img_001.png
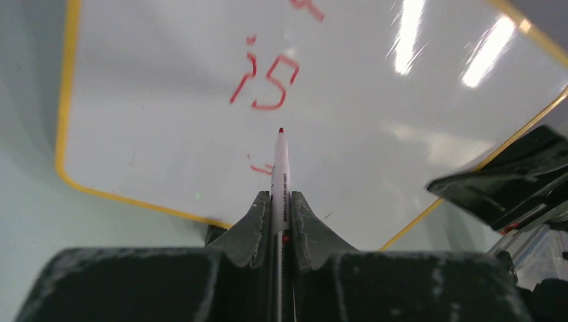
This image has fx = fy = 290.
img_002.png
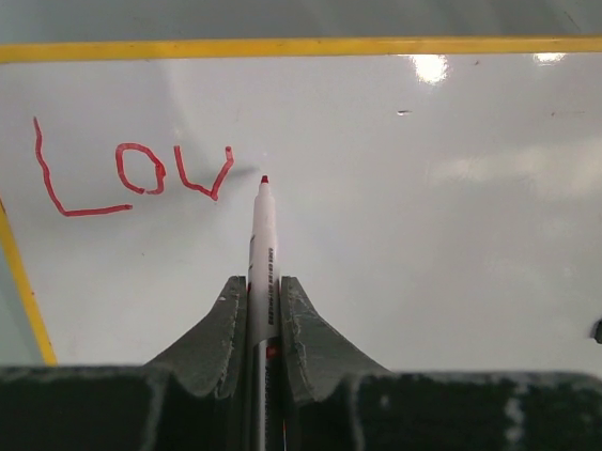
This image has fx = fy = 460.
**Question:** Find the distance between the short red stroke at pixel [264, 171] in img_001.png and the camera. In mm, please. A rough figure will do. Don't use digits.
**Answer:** two hundred fifty-seven millimetres

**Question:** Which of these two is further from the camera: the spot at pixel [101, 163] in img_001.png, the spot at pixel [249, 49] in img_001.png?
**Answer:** the spot at pixel [101, 163] in img_001.png

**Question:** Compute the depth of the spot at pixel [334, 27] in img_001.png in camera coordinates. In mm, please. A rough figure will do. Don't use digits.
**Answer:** one hundred eighty-two millimetres

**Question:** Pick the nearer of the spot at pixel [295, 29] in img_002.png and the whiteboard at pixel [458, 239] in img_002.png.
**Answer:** the whiteboard at pixel [458, 239] in img_002.png

